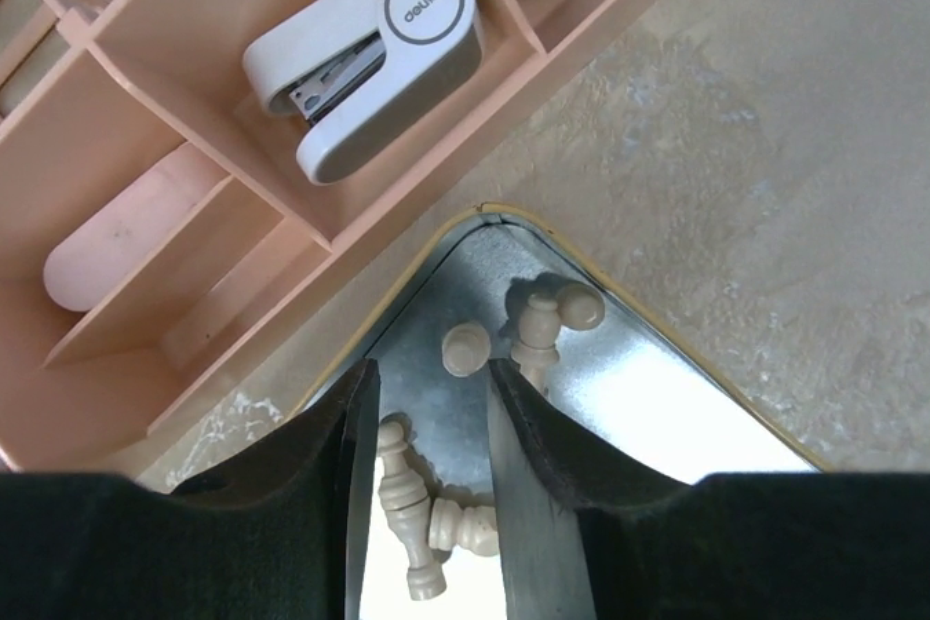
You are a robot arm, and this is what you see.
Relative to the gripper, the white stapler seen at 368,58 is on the left.
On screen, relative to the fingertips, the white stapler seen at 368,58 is higher.
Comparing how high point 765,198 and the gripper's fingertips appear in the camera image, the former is higher.
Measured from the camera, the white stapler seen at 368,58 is 158 mm away.
